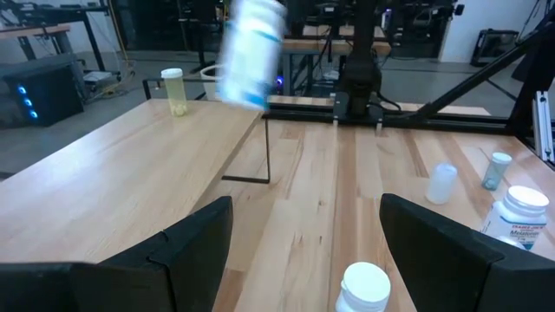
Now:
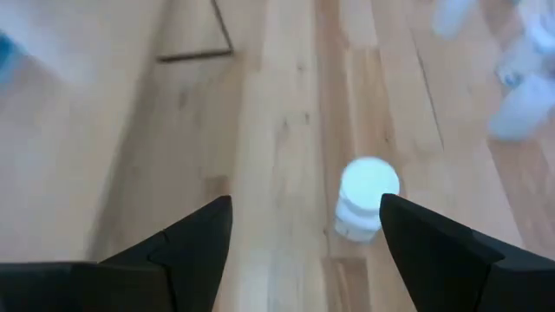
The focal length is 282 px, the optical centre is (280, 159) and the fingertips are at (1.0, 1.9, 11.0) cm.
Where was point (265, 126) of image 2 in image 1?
[284, 239]
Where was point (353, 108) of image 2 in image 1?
[359, 239]
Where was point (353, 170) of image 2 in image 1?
[353, 267]
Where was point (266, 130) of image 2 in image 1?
[285, 243]
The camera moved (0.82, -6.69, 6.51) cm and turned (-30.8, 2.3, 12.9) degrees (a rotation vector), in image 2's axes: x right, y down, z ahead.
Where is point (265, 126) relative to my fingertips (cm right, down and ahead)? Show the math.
Match in image 1: (284, 239)
Lens distortion: small
With the camera's turn undone = (284, 239) rotated by (30.8, -2.3, -12.9) degrees = (273, 83)
Parallax in y = 83 - 126 = -43 px
Pixels from centre = 83 - 159 = -76 px
Depth = (focal length · move down - pixels from centre · move ahead) / parallax = (282 · (-6.69) - (-76) · 6.51) / (-43) = (-1886.58 - (-494.76)) / (-43) = -1391.82 / (-43) = 32.4 cm
Right of the camera = (x - centre x) · depth / focal length = (265 - 280) · 32.4 / 282 = -1.7 cm
Down from the camera = (y - centre y) · depth / focal length = (126 - 159) · 32.4 / 282 = -3.8 cm
Offset = (right, down, depth) - fingertips = (-1.7, -3.8, 32.4) - (1.0, 1.9, 11.0) = (-2.7, -5.7, 21.4) cm
Would the fingertips close on that exact spot? no
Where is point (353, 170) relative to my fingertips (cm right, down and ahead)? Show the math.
Match in image 1: (353, 267)
Lens distortion: small
With the camera's turn undone = (353, 267) rotated by (30.8, -2.3, -12.9) degrees = (343, 94)
Parallax in y = 94 - 170 = -76 px
Pixels from centre = 94 - 159 = -65 px
Depth = (focal length · move down - pixels from centre · move ahead) / parallax = (282 · (-6.69) - (-65) · 6.51) / (-76) = (-1886.58 - (-423.15)) / (-76) = -1463.43 / (-76) = 19.3 cm
Right of the camera = (x - centre x) · depth / focal length = (353 - 280) · 19.3 / 282 = 5.0 cm
Down from the camera = (y - centre y) · depth / focal length = (170 - 159) · 19.3 / 282 = 0.8 cm
Offset = (right, down, depth) - fingertips = (5.0, 0.8, 19.3) - (1.0, 1.9, 11.0) = (4.0, -1.1, 8.3) cm
Would the fingertips close on that exact spot? no
